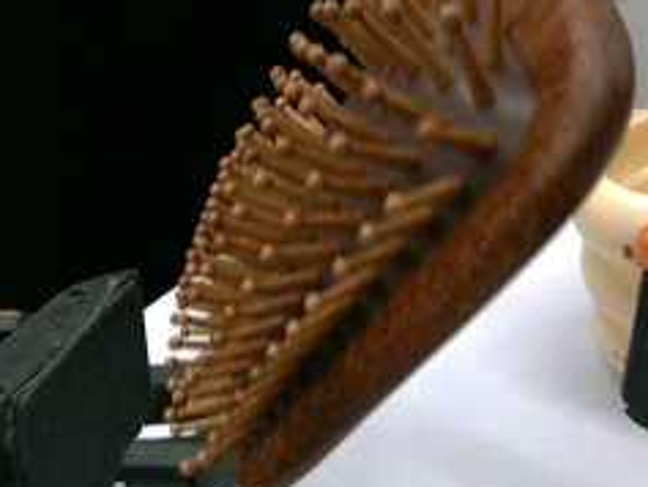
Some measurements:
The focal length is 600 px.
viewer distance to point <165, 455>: 169 millimetres
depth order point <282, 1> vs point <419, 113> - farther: Point <282, 1>
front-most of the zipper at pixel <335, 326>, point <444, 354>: Zipper not found
